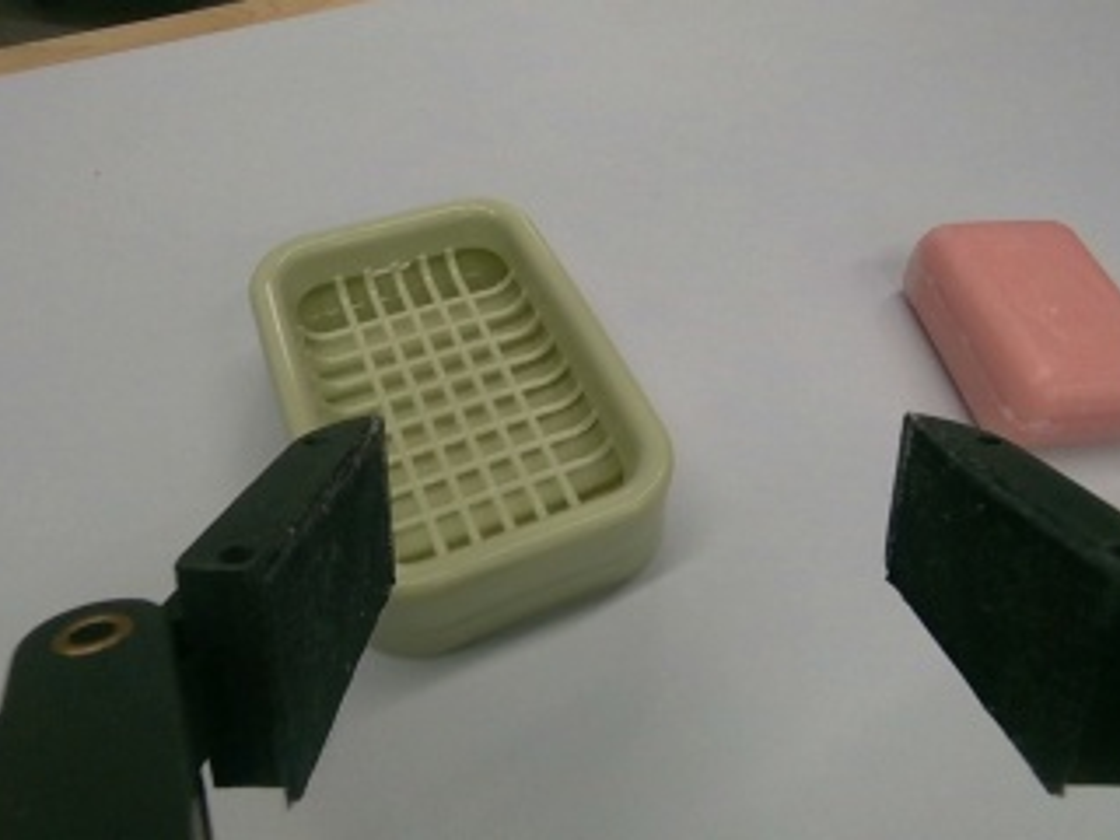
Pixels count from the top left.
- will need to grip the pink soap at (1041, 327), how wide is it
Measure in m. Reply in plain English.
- To fit around the pink soap at (1041, 327), the fingers should spread 0.084 m.
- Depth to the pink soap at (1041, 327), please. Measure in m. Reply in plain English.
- In camera coordinates, the pink soap at (1041, 327) has a depth of 0.221 m.
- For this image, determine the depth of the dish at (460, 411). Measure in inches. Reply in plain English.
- The dish at (460, 411) has a depth from the camera of 8.2 in.
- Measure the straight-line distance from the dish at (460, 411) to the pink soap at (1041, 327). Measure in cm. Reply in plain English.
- The pink soap at (1041, 327) lies at a distance from the dish at (460, 411) of about 17.0 cm.
